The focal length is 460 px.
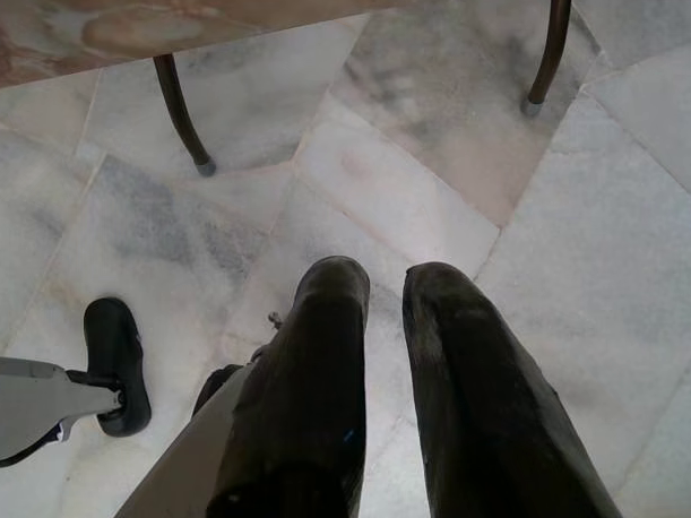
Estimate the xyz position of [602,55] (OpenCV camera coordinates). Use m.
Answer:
(0.356, -0.282, 0.616)

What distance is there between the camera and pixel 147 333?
63.7 cm

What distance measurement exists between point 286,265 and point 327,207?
0.098 m

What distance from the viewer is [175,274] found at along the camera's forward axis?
634 millimetres

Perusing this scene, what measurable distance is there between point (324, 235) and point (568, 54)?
0.423m

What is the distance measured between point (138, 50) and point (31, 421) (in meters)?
0.334

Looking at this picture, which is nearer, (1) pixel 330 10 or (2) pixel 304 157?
(1) pixel 330 10

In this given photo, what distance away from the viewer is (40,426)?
0.412 meters

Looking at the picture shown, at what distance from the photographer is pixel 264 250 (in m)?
0.631

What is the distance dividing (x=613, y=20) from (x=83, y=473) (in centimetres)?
97.1

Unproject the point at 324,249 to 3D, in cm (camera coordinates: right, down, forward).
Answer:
(-3.1, -1.4, 63.0)

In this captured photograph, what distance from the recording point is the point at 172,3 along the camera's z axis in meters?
0.327

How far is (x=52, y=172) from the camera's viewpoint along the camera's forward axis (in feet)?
2.076

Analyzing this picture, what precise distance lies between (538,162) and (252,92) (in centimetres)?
40.9

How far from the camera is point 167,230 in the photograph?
0.632m

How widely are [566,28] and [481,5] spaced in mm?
155

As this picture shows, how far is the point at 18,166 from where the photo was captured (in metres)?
0.634

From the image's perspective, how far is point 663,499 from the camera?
639 millimetres

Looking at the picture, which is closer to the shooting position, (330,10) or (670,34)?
(330,10)

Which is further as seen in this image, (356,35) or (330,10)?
(356,35)

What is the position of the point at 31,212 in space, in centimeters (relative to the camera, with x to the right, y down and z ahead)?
(-44.3, -6.6, 63.5)
